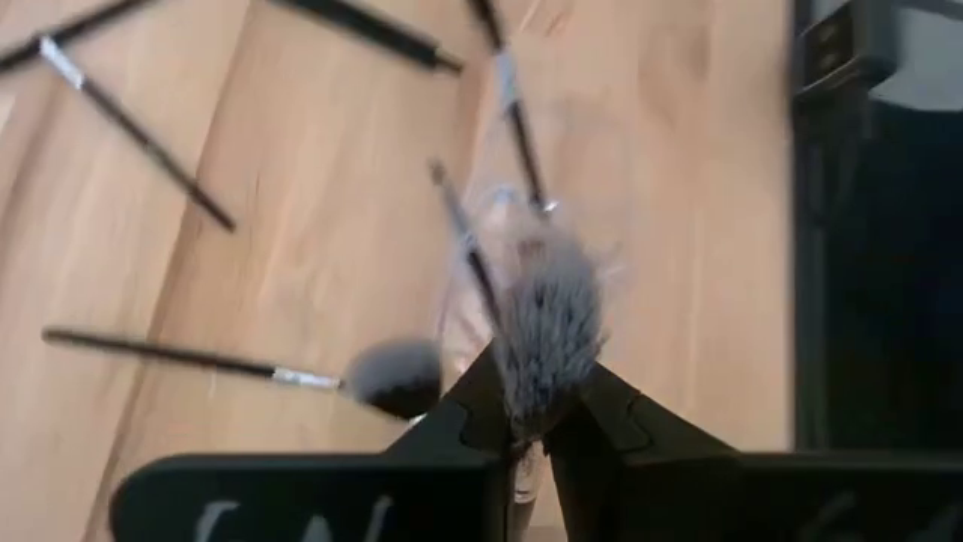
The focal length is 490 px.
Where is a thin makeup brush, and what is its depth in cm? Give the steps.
Location: (78, 80)
Edges: (41, 42), (234, 228)
Apparent span = √((234 − 41)² + (228 − 42)²) = 268 px
Physical span ≈ 13.9 cm
Depth = focal length × physical span / apparent span = 490 × 13.9 / 268 = 25.4 cm
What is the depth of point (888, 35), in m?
0.263
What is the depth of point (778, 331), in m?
0.278
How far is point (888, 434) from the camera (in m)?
0.276
